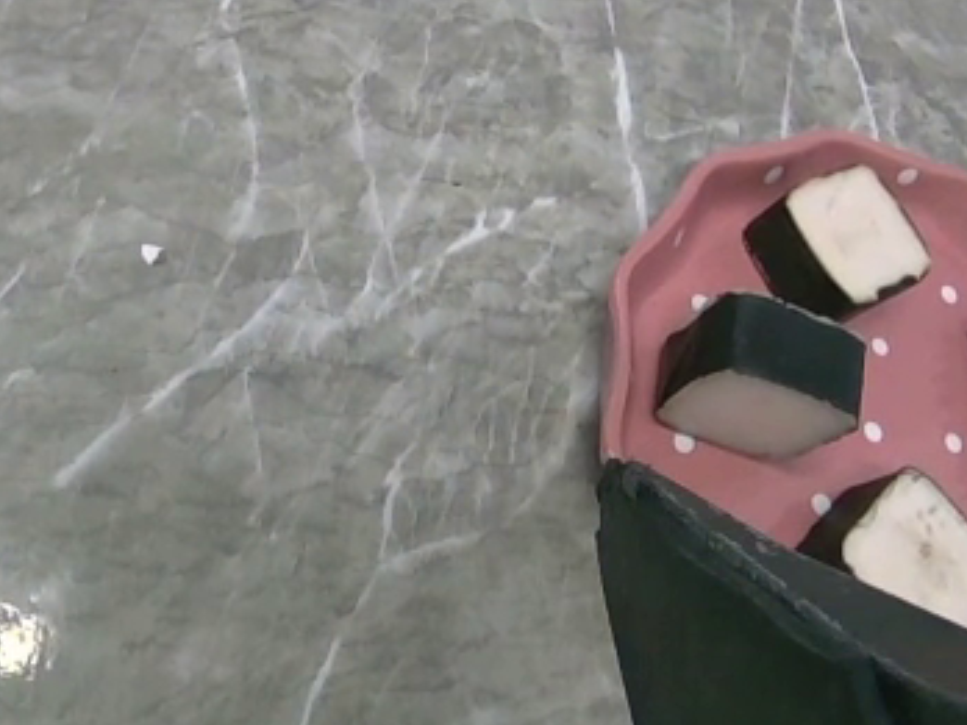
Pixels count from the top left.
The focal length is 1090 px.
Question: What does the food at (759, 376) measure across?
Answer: 49mm or so.

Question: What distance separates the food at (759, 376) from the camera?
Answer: 267mm or so.

